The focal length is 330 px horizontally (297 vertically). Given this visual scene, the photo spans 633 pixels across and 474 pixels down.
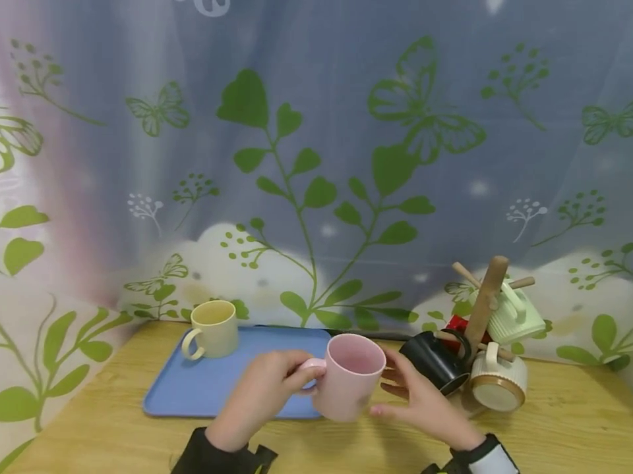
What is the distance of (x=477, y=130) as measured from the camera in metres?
0.425

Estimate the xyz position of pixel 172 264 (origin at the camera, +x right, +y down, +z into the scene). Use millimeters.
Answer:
(-272, 59, 658)

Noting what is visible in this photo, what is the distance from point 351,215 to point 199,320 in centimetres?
37.3

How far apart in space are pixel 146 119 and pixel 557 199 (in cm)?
58.5

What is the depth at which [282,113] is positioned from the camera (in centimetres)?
46.5

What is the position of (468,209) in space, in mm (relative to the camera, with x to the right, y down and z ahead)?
(235, -48, 496)

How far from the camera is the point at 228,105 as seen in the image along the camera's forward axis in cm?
46.8

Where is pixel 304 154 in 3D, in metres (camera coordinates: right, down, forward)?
(-0.016, -0.135, 0.491)

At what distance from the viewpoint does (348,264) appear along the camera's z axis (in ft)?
1.916

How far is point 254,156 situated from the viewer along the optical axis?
51.3 cm

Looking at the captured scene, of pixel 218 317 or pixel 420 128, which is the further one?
pixel 218 317

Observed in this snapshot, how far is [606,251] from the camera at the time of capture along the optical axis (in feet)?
1.646

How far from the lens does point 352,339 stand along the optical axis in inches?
17.32

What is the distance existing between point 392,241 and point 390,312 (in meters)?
0.208

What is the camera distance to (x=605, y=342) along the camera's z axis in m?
0.564

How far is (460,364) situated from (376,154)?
40.1 cm

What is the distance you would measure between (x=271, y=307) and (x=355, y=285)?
184 mm

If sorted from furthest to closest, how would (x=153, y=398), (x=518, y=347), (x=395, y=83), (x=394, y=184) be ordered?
(x=518, y=347) > (x=153, y=398) > (x=394, y=184) > (x=395, y=83)

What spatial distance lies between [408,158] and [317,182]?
0.461ft

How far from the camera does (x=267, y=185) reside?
53.3cm

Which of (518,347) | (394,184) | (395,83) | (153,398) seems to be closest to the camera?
(395,83)

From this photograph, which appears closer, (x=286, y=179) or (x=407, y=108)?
(x=407, y=108)

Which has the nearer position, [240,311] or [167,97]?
[167,97]
